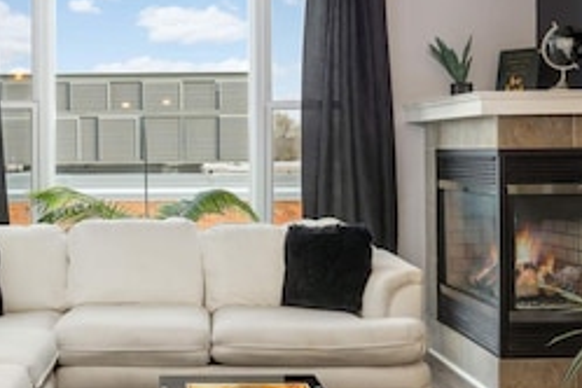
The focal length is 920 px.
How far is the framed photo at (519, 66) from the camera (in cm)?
491.4
